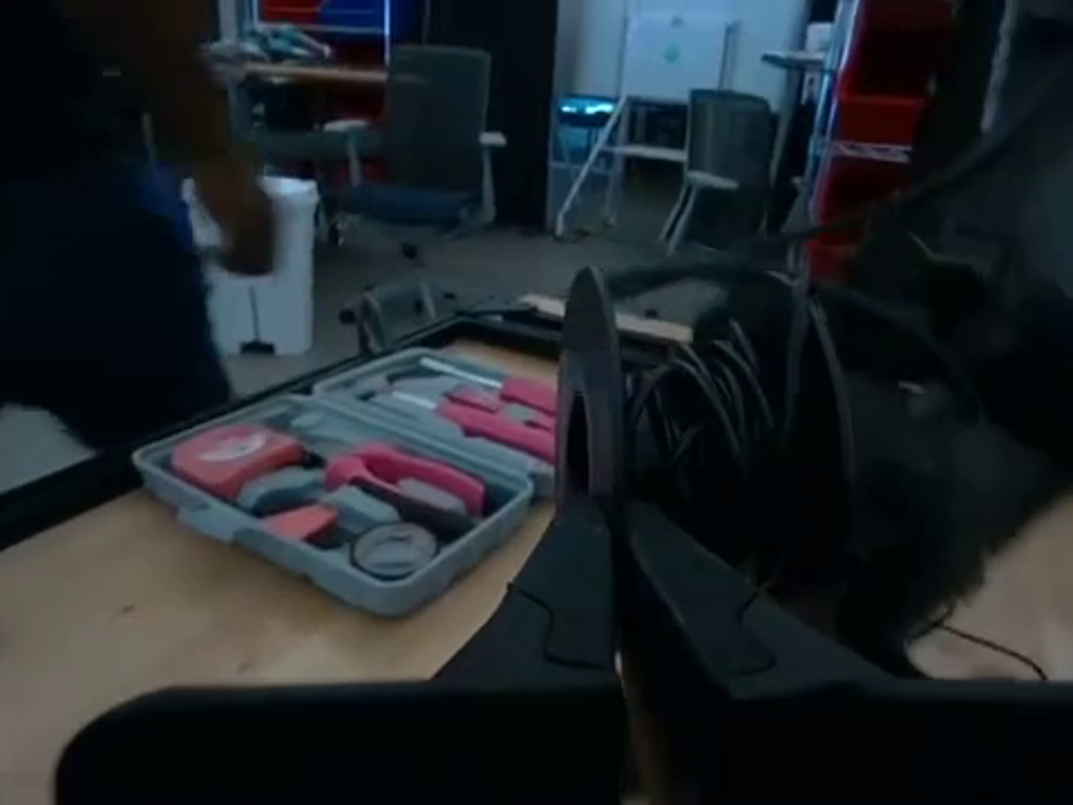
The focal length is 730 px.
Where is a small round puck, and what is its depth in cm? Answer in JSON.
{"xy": [394, 548], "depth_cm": 35.1}
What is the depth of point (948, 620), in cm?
36.3
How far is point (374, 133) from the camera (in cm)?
324.0
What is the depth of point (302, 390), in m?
0.514
